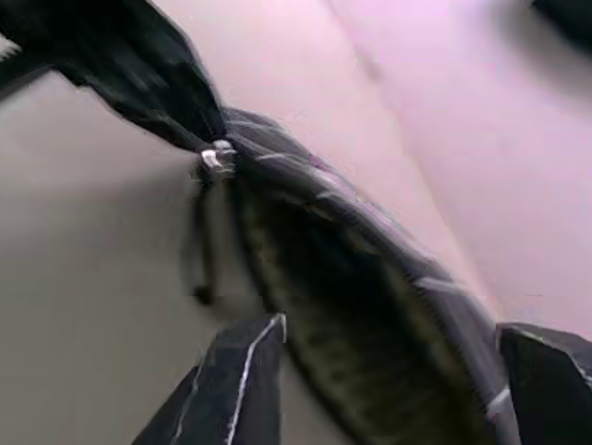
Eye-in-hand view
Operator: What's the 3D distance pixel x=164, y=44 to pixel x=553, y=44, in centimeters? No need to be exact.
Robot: around 39 centimeters
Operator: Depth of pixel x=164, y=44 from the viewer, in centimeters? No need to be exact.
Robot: around 21 centimeters
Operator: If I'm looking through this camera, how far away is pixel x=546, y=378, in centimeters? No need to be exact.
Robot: around 8 centimeters
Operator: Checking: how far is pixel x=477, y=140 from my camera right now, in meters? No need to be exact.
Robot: around 0.37 meters
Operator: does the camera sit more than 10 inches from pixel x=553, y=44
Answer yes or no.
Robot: yes
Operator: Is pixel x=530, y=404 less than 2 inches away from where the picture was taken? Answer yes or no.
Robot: no
